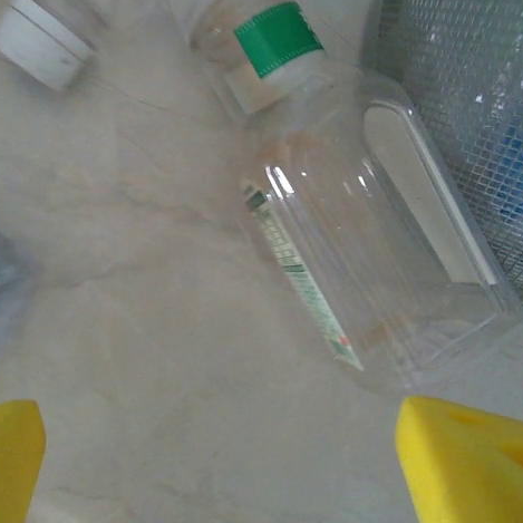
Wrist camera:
Q1. As seen by the hand camera, should the hand move up or down to line up on the bin located at [507, 122]?
A1. Up.

Q2. how much to nudge the hand left or right for the bin located at [507, 122]
Roughly is fine. Write numbers in words.
A2. Nine centimetres to the right.

Q3. What is the forward (approach-axis) distance from the jaw tips to the bin located at [507, 122]? Roughly is fine. Write numbers in words.
A3. Seven centimetres.

